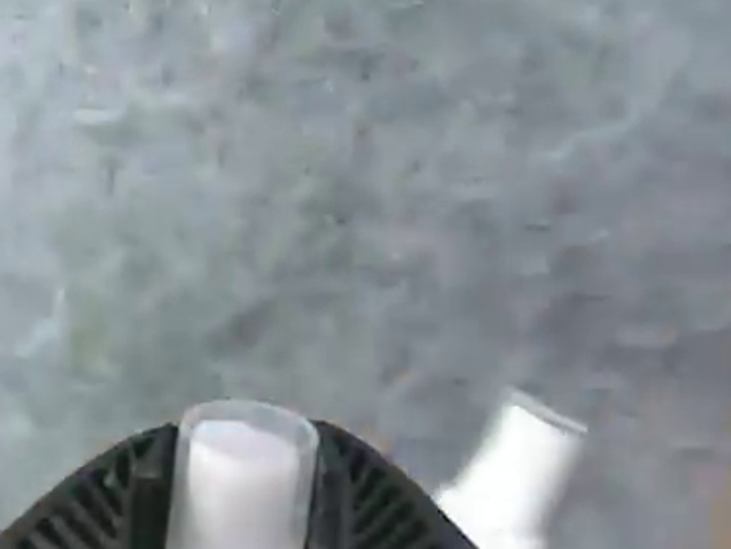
| range to the surface at [548, 206] | 19.3 cm |
| depth reading for the surface at [2, 428] | 19.7 cm |
| the surface at [131, 276] camera depth | 19.9 cm |
| depth difference (the surface at [710, 254] farther than the surface at [368, 516]) | 7.6 cm |
